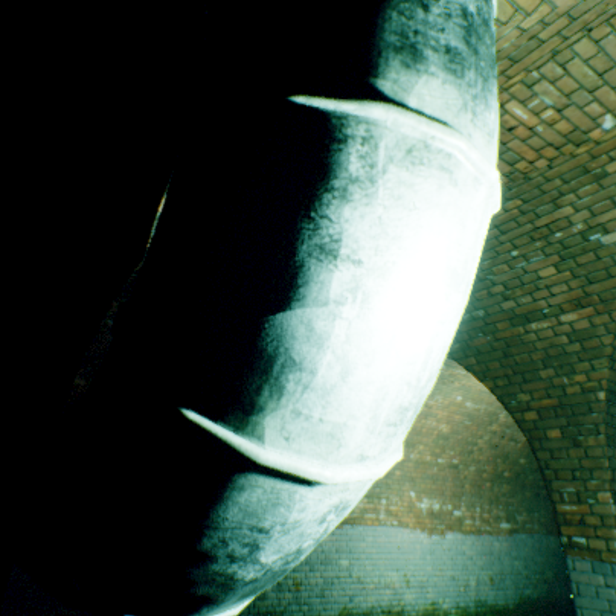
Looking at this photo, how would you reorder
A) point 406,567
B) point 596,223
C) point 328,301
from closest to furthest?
point 328,301 < point 596,223 < point 406,567

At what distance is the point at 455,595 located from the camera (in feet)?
32.3

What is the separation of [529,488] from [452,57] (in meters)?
13.2

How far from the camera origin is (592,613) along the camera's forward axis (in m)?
4.28

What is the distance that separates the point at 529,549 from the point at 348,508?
1290 centimetres

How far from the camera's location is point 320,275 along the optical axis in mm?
700

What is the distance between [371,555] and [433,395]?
3071 millimetres

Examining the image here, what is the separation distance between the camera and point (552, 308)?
443 cm

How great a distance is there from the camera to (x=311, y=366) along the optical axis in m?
0.71

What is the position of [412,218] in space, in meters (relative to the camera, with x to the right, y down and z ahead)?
(0.15, -0.13, 0.73)

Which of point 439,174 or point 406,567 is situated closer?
point 439,174

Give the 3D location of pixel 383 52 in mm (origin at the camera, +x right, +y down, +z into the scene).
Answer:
(111, -381, 727)

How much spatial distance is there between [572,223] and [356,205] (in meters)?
3.77

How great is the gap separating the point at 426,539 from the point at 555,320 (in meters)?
6.89

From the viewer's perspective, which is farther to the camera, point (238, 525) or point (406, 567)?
point (406, 567)

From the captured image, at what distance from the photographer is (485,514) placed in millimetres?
11003

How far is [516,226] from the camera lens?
407cm

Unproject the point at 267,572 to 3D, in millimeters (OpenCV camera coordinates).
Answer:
(-77, 493, 918)

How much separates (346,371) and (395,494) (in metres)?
9.63

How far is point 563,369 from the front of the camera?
460 centimetres

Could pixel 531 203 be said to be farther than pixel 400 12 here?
Yes

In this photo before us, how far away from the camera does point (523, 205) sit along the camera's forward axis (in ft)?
12.7

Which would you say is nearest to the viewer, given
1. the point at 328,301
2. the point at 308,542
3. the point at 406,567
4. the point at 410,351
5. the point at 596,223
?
the point at 328,301
